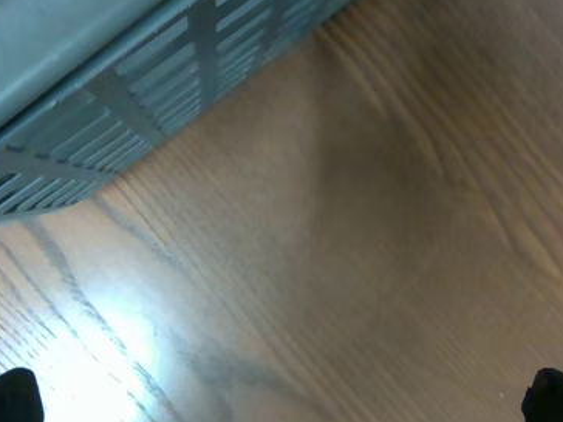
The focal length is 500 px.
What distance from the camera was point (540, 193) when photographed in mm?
377

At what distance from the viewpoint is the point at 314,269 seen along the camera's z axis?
0.358m

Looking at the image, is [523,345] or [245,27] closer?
[245,27]

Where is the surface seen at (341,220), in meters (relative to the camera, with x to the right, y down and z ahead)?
(0.043, 0.007, 0.361)

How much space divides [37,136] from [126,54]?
0.141 feet

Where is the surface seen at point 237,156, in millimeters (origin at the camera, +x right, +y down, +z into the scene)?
(-31, -38, 356)

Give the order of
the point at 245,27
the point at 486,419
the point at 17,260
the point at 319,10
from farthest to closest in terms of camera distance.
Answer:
1. the point at 486,419
2. the point at 17,260
3. the point at 319,10
4. the point at 245,27

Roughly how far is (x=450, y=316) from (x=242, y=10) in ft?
0.911

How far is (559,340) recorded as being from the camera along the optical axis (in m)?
0.373

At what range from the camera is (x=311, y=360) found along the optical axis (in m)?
0.355

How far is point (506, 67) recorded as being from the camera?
0.379 m

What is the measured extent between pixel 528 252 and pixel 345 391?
17.1cm

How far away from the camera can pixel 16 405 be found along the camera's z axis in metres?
0.089

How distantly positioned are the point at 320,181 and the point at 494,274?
146 millimetres

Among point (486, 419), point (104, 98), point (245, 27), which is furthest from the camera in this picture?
point (486, 419)

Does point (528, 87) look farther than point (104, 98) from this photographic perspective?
Yes

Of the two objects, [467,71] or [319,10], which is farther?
[467,71]

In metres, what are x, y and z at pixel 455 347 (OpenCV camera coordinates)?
(0.128, 0.100, 0.365)

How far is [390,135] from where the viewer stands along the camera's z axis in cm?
36.8

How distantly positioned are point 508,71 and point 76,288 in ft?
1.150

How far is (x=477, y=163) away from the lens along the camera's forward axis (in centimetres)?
37.3

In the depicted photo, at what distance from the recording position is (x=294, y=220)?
35.8 centimetres

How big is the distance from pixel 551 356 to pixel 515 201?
119mm
